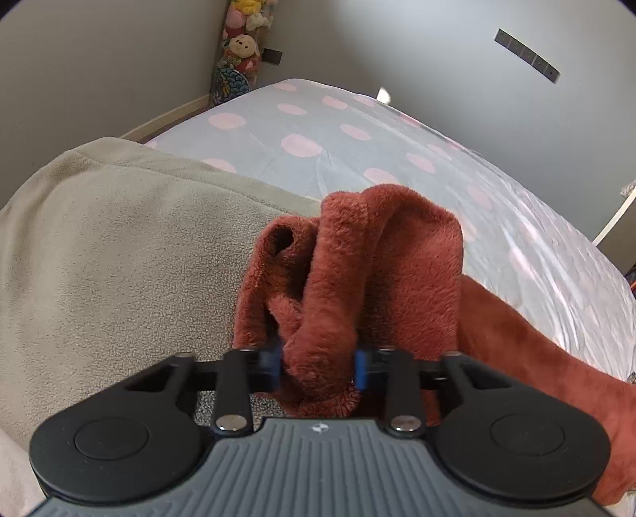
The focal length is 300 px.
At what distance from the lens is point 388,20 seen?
1.15m

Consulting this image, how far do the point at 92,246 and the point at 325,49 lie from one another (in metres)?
1.72

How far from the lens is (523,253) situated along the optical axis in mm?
498

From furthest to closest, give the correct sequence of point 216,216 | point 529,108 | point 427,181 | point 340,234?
point 529,108 > point 427,181 > point 216,216 > point 340,234

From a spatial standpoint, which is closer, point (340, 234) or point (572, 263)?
point (340, 234)

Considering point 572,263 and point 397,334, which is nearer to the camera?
point 397,334

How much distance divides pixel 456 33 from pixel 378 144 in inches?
49.23

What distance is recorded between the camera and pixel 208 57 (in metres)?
1.28

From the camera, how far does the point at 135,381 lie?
7.2 centimetres

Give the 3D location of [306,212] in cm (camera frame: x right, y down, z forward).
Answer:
(-1.2, -4.7, 25.6)

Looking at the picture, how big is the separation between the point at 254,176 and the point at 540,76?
5.668 feet

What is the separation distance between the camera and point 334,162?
47.4 centimetres

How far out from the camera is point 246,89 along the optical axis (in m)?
1.48

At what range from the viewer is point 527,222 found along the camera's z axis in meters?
0.61

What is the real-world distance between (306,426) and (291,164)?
16.73 inches

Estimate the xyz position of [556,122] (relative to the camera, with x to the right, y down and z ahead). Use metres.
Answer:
(1.361, -0.836, 1.154)

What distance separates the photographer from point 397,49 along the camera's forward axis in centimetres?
125.7

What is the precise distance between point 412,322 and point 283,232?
7.4 cm

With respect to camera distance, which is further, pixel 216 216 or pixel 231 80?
pixel 231 80

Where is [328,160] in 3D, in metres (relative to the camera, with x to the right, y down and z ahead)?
(0.014, -0.175, 0.471)

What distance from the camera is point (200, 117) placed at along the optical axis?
0.48 meters

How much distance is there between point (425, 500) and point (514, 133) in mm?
1866

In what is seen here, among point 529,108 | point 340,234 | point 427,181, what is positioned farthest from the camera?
point 529,108
